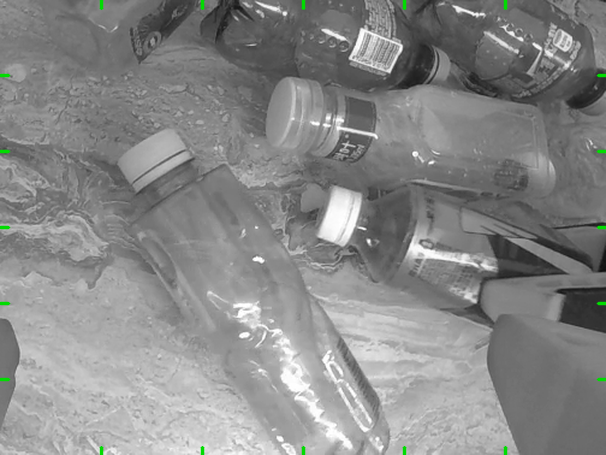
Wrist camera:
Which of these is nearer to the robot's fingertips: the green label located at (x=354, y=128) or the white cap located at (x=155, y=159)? white cap
